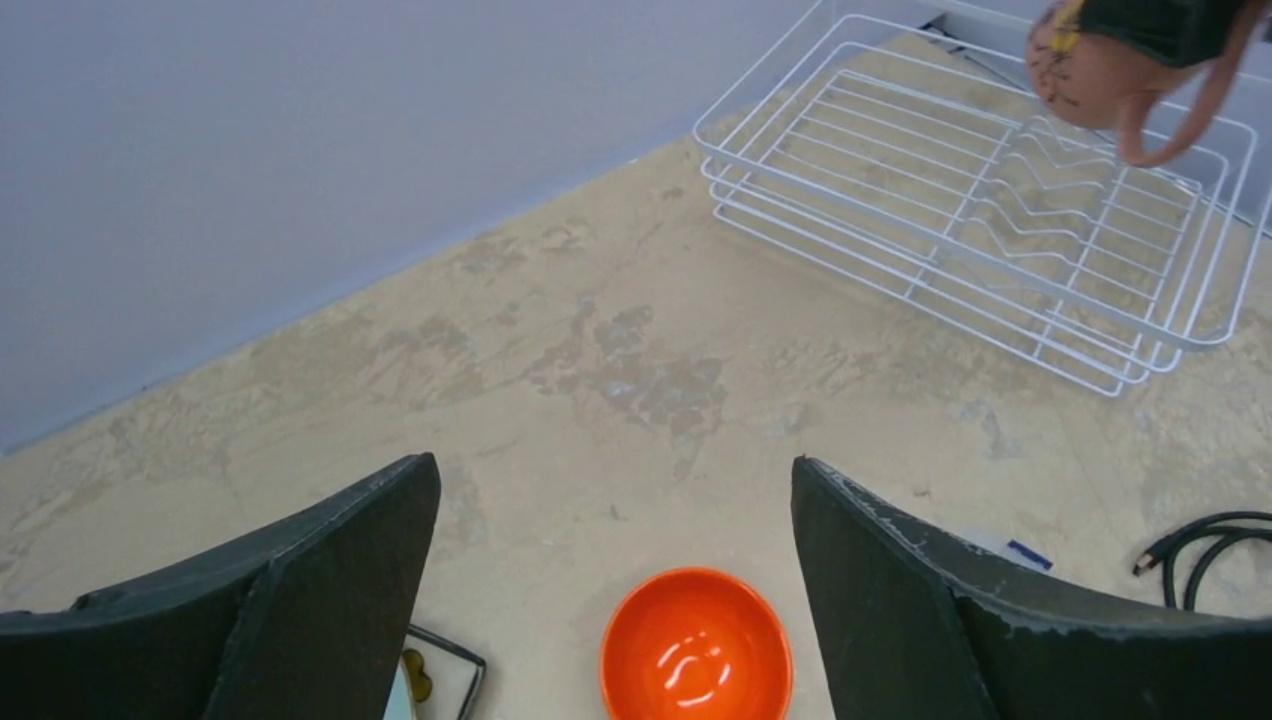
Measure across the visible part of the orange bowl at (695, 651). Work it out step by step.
Actual span ≈ 10.8 cm
Edge pixels: (603, 643), (786, 643)
Apparent span = 786 - 603 = 183 px
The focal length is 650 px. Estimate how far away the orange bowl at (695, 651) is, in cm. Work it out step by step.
Depth = focal length * actual span / apparent span = 650 * 10.8 / 183 = 38.4 cm
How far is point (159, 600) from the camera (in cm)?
7.1
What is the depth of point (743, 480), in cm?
49.4
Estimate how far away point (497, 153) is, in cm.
62.2
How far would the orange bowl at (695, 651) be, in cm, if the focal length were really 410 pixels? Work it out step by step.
Depth = focal length * actual span / apparent span = 410 * 10.8 / 183 = 24.2 cm
